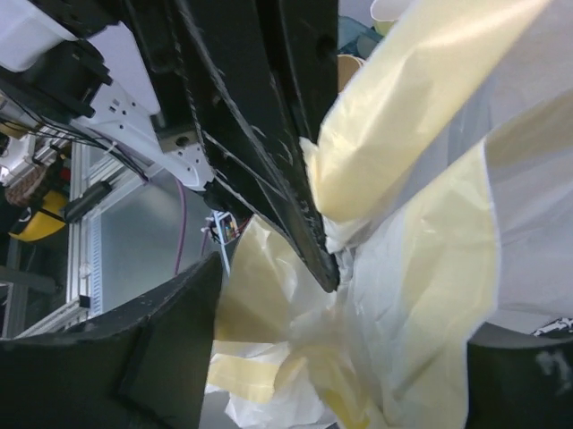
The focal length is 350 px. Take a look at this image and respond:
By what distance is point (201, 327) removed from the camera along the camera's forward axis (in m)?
0.114

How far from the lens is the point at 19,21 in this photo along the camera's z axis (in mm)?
252

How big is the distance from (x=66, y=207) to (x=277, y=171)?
41.43 inches

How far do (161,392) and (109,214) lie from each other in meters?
0.946

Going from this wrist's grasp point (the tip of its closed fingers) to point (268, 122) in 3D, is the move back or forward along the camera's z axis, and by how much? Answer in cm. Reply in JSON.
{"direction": "back", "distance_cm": 4.0}

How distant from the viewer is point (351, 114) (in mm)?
90

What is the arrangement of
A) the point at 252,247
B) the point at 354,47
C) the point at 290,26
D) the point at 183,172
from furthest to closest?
the point at 354,47
the point at 183,172
the point at 252,247
the point at 290,26

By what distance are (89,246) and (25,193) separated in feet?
3.083

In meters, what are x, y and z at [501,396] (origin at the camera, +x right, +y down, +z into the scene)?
(0.031, 0.026, 0.051)

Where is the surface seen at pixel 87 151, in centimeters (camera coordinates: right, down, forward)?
(-64.5, -21.3, 110.5)

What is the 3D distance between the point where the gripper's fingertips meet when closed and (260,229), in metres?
0.019

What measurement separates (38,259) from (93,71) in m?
2.602

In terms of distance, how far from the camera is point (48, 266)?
2.474 meters

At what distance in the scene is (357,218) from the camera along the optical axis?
11.0cm

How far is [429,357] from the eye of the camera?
69mm

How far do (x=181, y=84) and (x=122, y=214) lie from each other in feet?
2.760

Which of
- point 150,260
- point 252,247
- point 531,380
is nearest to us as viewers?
point 531,380

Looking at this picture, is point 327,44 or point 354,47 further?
point 354,47

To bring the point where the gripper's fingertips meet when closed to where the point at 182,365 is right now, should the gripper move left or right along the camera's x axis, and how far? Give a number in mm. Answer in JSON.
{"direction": "left", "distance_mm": 27}

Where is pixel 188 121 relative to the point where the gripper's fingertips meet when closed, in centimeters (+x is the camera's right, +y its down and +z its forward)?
(-4.3, -6.2, 0.4)

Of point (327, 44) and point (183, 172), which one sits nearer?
point (327, 44)

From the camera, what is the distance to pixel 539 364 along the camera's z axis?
0.043 metres

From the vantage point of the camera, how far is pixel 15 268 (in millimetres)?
2235

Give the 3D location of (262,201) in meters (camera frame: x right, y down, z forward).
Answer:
(-0.011, -0.007, 0.148)

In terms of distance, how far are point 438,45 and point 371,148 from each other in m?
0.028

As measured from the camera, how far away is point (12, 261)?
7.320 feet
